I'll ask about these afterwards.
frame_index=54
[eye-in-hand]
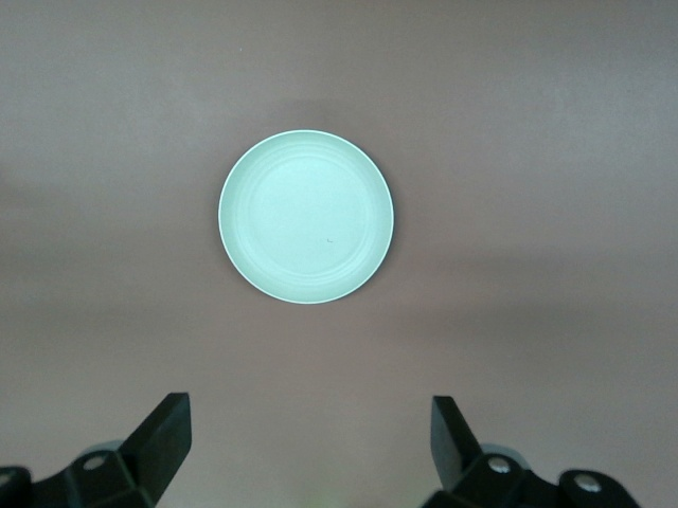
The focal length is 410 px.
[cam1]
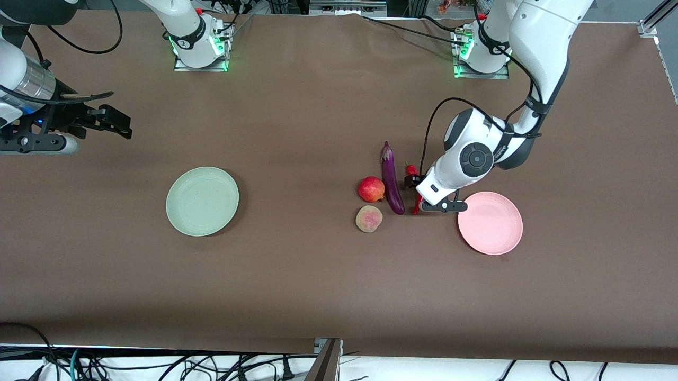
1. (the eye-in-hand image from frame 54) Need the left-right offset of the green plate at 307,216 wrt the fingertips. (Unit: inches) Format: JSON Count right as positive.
{"right_in": -1.2}
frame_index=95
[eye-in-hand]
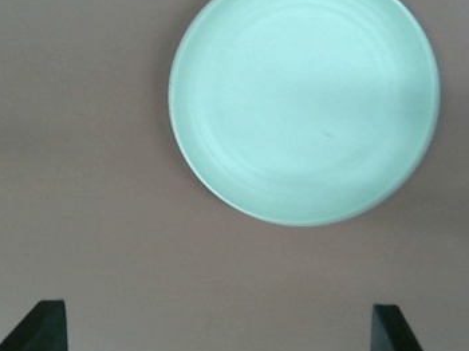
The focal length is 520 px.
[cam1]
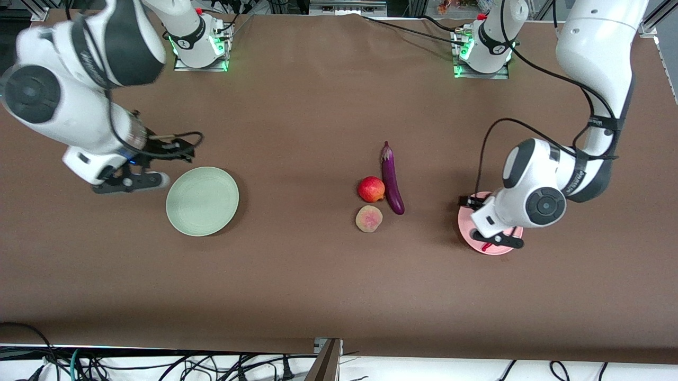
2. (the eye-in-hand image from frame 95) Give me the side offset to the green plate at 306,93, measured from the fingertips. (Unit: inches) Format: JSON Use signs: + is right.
{"right_in": 2.2}
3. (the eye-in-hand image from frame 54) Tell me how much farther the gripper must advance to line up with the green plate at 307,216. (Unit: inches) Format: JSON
{"value_in": 15.6}
